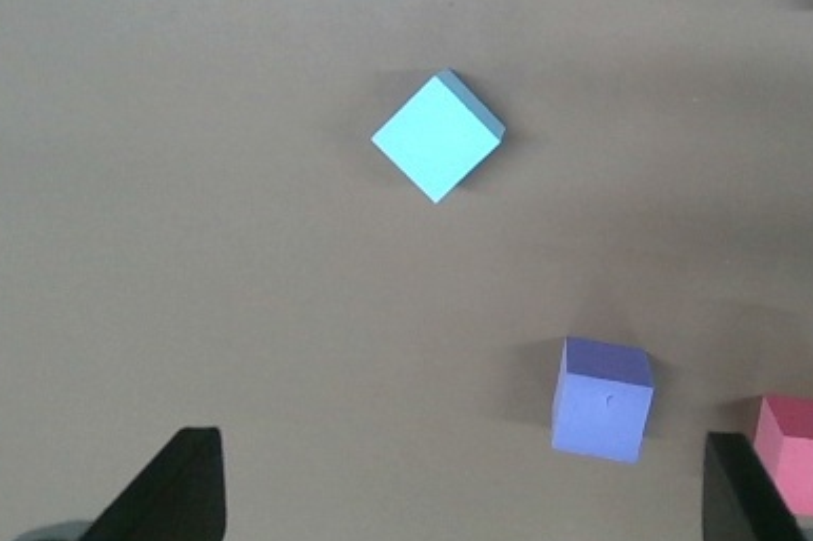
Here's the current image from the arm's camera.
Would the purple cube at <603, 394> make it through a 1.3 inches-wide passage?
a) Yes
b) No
b)
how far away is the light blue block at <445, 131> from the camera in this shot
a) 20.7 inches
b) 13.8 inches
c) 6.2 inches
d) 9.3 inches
a)
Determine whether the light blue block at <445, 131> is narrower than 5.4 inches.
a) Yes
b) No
a)
